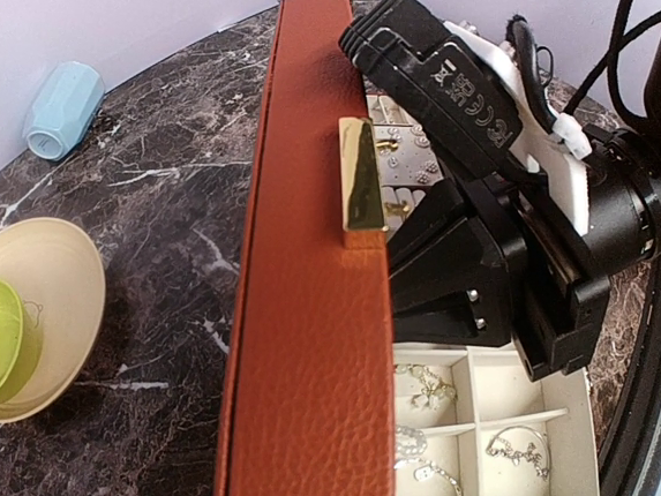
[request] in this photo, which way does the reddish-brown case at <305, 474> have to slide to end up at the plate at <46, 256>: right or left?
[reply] Left.
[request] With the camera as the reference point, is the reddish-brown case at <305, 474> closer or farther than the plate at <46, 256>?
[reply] Closer.
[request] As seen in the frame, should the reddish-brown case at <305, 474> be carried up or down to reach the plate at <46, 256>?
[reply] Up.
